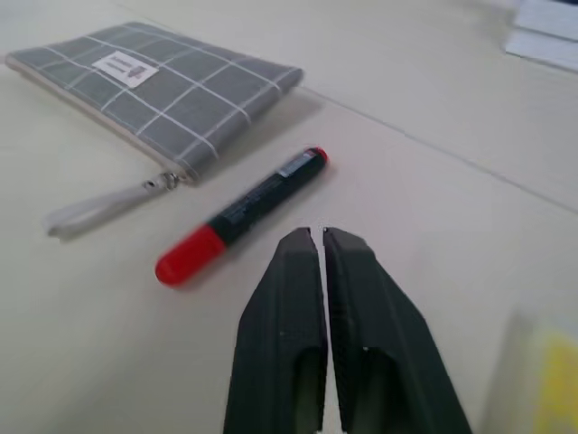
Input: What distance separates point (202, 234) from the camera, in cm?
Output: 17.7
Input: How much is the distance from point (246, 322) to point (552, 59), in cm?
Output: 47.0
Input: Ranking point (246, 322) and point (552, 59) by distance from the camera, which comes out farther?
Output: point (552, 59)
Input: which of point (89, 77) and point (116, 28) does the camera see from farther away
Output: point (116, 28)
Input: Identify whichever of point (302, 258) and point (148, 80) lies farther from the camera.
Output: point (148, 80)
